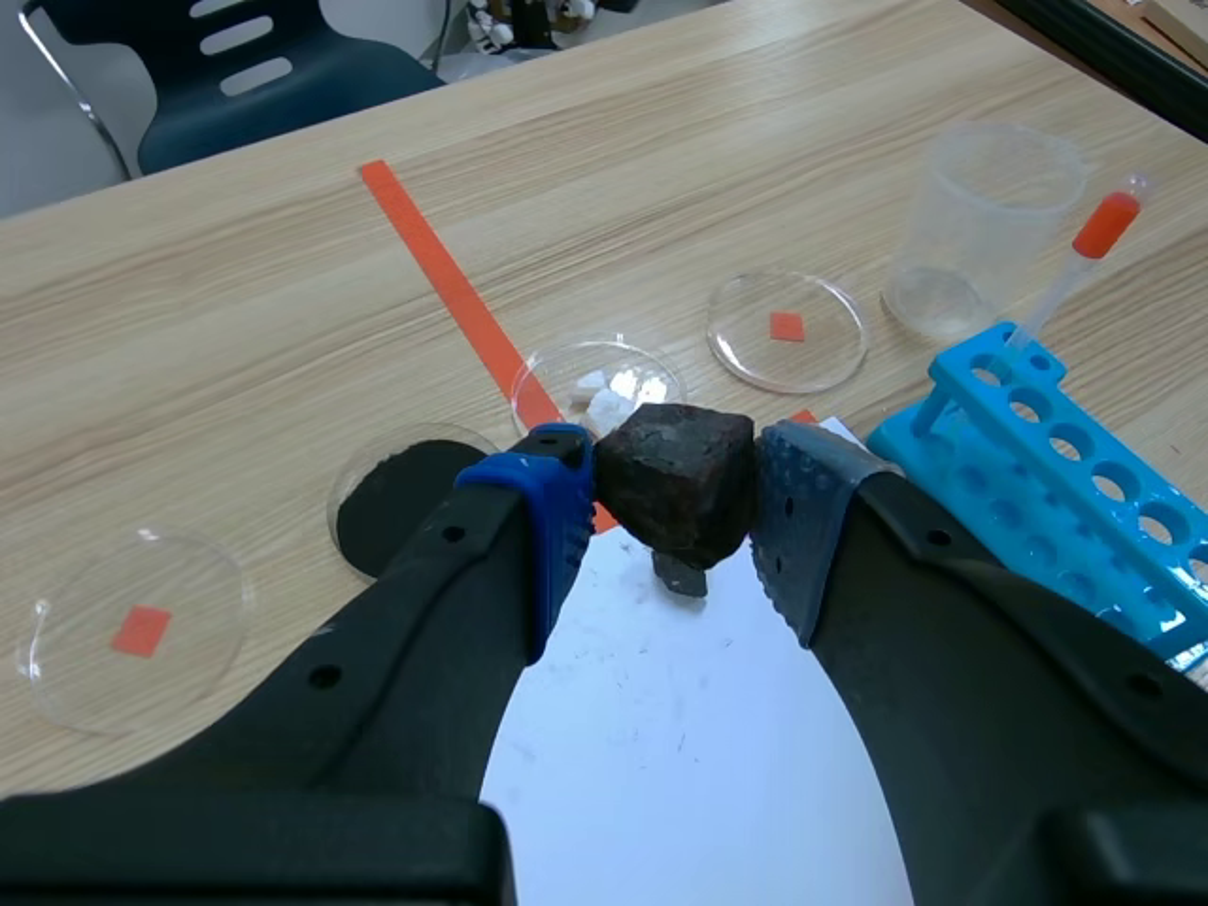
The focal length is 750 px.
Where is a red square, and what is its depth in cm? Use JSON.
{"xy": [144, 627], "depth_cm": 32.1}
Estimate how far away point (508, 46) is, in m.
1.790
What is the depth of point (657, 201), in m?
0.489
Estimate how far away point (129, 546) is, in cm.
34.2
